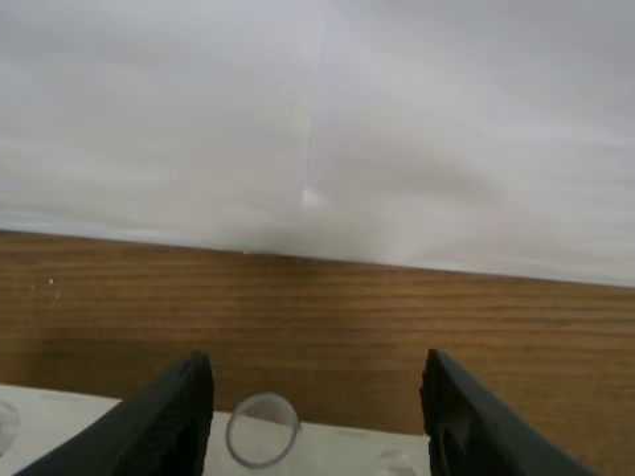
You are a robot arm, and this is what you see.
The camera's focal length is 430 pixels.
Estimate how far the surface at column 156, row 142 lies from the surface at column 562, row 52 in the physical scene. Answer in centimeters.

20.7 cm

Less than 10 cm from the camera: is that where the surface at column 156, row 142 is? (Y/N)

N

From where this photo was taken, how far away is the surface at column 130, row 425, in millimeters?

67 mm

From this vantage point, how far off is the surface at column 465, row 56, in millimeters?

201 mm

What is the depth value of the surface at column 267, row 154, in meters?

0.242 m

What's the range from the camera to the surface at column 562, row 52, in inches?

7.8 in

